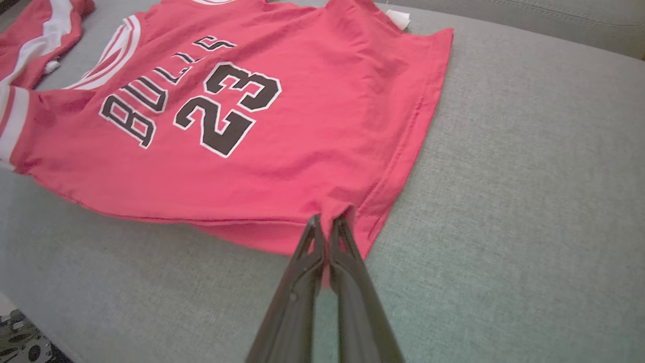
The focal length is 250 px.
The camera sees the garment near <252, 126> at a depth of 8.5 inches.
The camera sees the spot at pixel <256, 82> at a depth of 9.3 inches.
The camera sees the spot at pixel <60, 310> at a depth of 7.7 inches.
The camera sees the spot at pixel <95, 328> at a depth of 7.3 inches.
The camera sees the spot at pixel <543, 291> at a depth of 6.0 inches.
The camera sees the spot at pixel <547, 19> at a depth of 13.2 inches.
